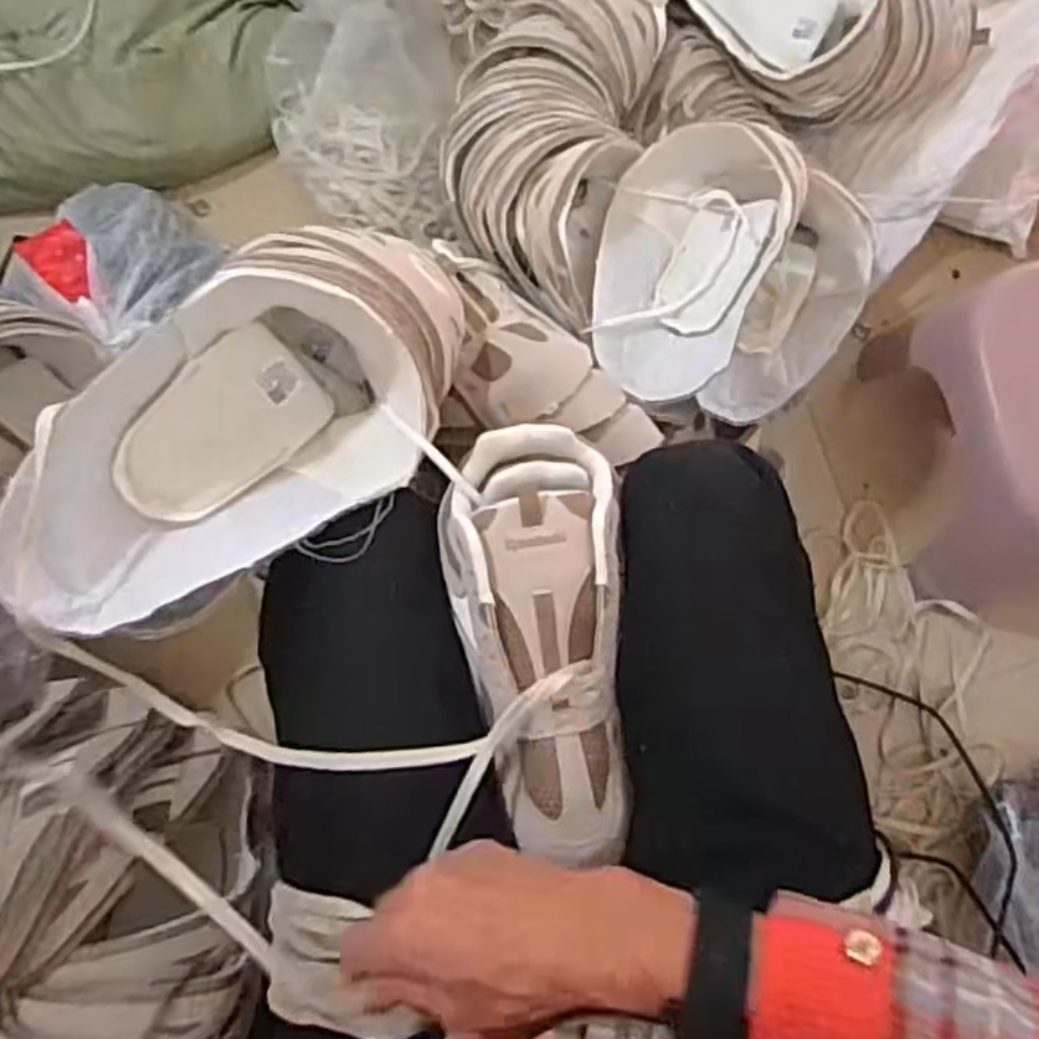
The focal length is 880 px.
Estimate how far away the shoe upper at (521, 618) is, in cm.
50.9
